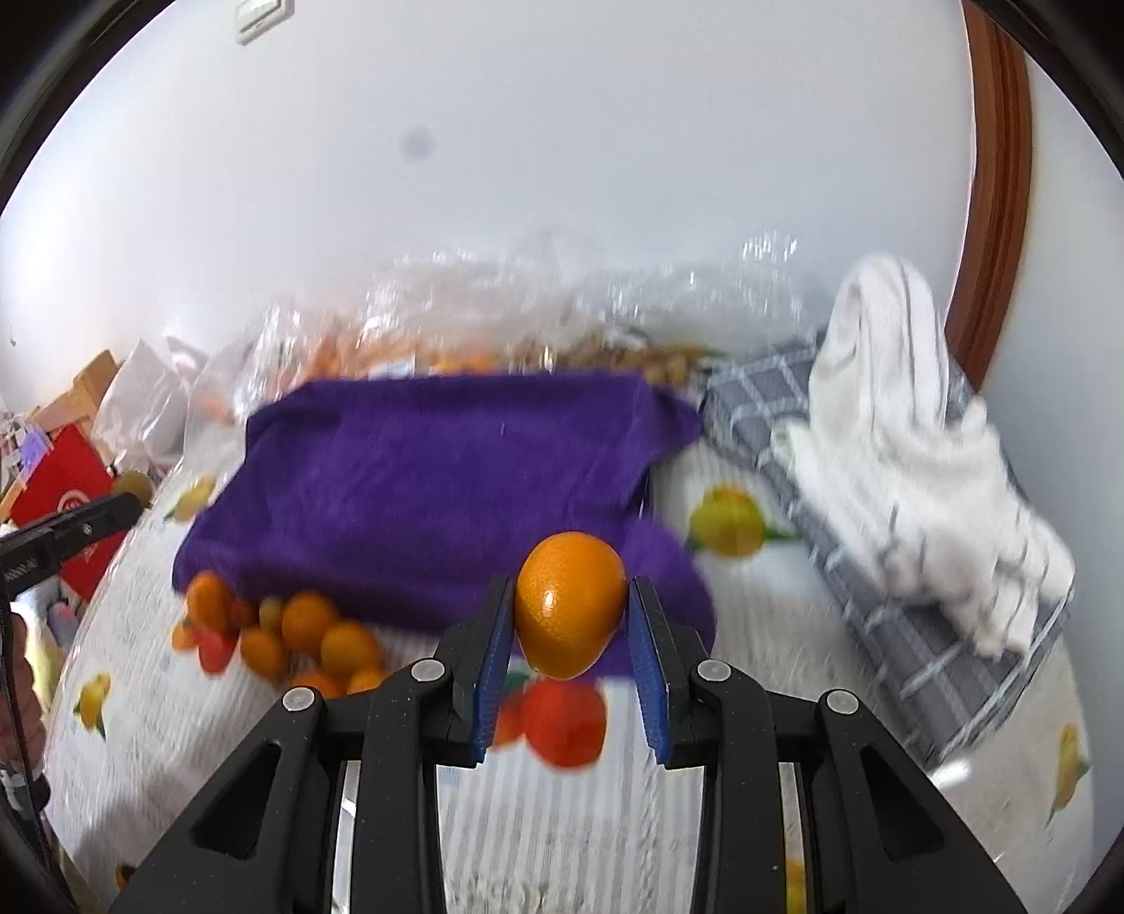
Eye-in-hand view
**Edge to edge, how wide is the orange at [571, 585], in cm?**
2.8 cm.

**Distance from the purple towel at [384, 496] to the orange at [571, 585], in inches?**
9.2 in.

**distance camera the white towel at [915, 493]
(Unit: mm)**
183 mm.

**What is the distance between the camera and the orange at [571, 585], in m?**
0.108 m.

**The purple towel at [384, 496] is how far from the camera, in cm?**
29.8 cm.

